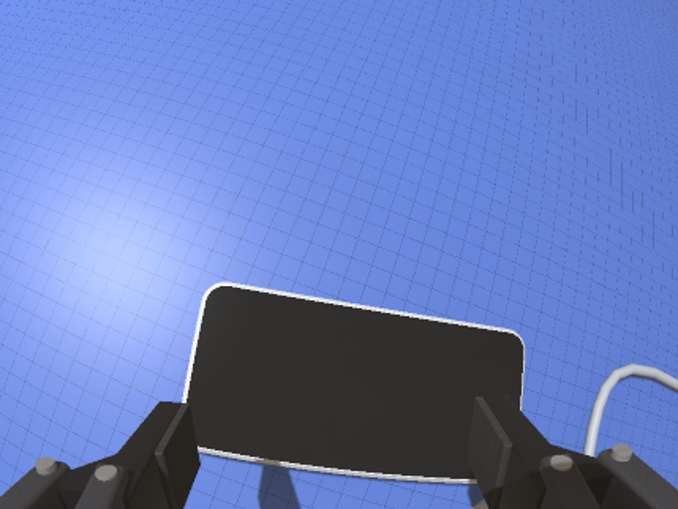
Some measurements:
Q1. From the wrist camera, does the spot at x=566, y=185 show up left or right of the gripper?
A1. Right

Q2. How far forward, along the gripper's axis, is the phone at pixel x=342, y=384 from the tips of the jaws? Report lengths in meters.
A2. 0.059 meters

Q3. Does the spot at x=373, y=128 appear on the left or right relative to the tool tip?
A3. Right

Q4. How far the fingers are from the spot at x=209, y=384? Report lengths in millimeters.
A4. 72 millimeters

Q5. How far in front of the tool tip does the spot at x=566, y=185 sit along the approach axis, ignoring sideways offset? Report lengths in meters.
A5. 0.133 meters

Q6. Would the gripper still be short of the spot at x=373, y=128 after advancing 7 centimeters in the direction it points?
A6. Yes

